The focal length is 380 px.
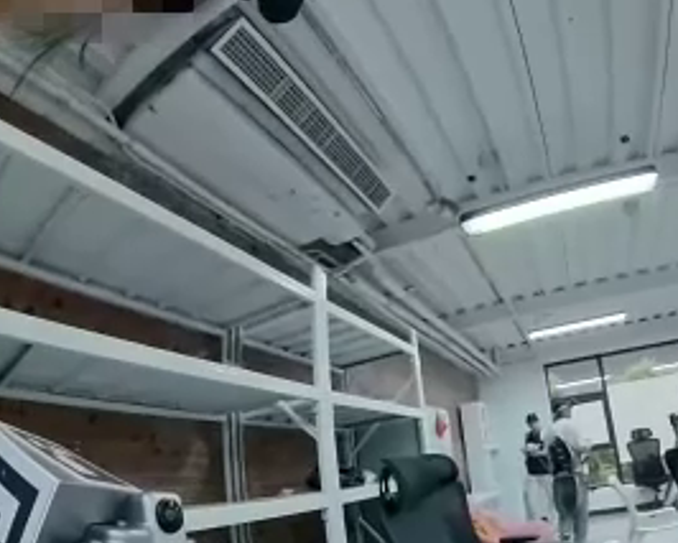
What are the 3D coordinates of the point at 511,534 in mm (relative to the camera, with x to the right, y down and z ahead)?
(871, 1423, 1617)

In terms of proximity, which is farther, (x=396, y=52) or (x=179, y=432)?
(x=396, y=52)

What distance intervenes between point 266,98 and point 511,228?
79.59 inches

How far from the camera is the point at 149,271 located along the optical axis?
139.7cm

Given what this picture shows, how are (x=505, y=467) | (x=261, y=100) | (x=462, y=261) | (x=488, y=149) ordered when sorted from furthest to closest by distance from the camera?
1. (x=505, y=467)
2. (x=462, y=261)
3. (x=488, y=149)
4. (x=261, y=100)

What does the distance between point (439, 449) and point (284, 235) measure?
1605 millimetres

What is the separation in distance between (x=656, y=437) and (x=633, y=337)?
1.251 m

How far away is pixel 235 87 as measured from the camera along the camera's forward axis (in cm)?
164.2

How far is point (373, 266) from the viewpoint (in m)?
2.680

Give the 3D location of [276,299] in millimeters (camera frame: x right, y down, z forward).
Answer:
(-252, 108, 1644)

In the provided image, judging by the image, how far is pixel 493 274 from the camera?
11.329ft

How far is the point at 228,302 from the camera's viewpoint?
164.7 centimetres

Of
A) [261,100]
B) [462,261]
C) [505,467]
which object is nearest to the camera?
[261,100]

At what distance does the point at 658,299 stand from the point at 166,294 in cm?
450.1

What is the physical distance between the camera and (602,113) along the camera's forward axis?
1.822m

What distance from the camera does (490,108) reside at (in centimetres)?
194.1

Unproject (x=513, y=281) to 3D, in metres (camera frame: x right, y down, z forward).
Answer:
(1.673, 0.038, 3.559)

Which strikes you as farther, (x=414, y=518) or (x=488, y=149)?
(x=488, y=149)

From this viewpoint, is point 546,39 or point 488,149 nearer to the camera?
point 546,39

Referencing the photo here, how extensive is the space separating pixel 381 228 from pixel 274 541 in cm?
206.4

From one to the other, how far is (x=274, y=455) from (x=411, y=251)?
6.248 ft

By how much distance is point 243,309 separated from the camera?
172.8cm

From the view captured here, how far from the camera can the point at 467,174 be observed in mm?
2371
